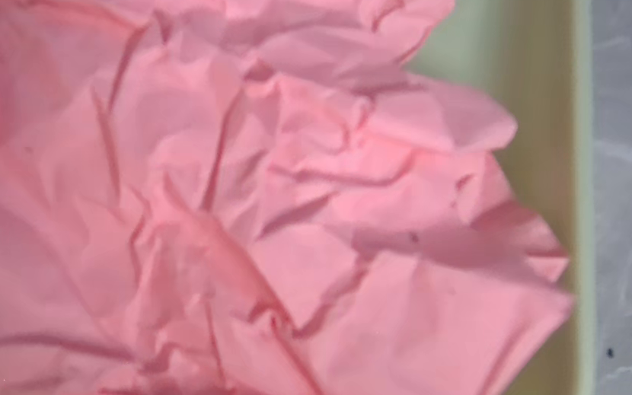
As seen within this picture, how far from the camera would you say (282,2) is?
0.288 feet

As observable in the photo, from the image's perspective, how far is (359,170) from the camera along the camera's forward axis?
0.255 feet

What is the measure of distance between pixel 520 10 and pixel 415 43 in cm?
2.0

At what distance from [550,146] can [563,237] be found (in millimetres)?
15

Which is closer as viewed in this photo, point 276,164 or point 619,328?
point 276,164

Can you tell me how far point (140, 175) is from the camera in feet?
0.217

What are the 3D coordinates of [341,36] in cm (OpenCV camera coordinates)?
(0.3, -2.3, 8.8)

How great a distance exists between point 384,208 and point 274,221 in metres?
0.017

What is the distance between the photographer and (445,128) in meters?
0.082

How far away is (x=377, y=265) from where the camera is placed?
0.232ft

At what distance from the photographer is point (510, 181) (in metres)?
0.103

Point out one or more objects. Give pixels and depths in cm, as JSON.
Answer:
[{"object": "large pink wad", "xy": [237, 218], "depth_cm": 6.8}]

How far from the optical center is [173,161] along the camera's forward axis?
68mm

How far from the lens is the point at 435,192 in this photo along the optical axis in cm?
8.2

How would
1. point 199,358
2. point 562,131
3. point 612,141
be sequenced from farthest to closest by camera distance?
point 612,141, point 562,131, point 199,358

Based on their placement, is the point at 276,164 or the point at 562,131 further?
the point at 562,131

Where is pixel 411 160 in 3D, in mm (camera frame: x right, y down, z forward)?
(13, -5, 81)

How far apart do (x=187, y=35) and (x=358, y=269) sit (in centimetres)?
3.9
